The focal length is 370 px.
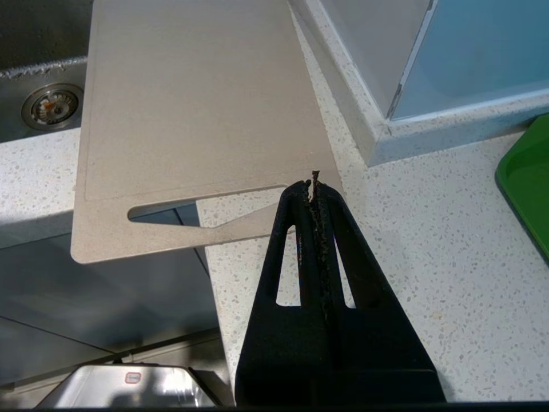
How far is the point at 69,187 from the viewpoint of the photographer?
357mm

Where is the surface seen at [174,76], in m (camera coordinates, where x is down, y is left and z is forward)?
(-0.144, 0.113, 0.412)

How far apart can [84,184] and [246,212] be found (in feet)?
0.522

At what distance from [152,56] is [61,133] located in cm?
13.4

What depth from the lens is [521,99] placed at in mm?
349

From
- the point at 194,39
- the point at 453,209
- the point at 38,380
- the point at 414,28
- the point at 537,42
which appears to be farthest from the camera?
the point at 38,380

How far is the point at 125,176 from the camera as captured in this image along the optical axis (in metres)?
0.356

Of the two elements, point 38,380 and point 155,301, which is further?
point 38,380

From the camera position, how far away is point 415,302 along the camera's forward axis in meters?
0.298

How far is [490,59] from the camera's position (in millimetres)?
292

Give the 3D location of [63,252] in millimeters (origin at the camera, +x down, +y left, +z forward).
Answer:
(53, 243, 422)

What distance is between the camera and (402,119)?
33.3 centimetres

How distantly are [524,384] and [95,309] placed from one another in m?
0.627

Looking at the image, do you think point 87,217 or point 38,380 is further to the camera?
point 38,380

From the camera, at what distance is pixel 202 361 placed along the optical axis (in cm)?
113.3

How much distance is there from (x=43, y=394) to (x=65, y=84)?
2.933 feet

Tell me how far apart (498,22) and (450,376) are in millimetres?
257

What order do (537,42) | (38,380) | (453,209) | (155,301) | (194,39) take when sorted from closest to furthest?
(537,42) < (453,209) < (194,39) < (155,301) < (38,380)

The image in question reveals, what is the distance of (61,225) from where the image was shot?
1.172ft

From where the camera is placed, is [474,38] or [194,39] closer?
[474,38]

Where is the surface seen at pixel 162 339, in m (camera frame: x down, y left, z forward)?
(0.373, 0.314, 1.024)

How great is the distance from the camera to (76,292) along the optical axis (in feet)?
1.786

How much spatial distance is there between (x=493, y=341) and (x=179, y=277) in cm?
44.4
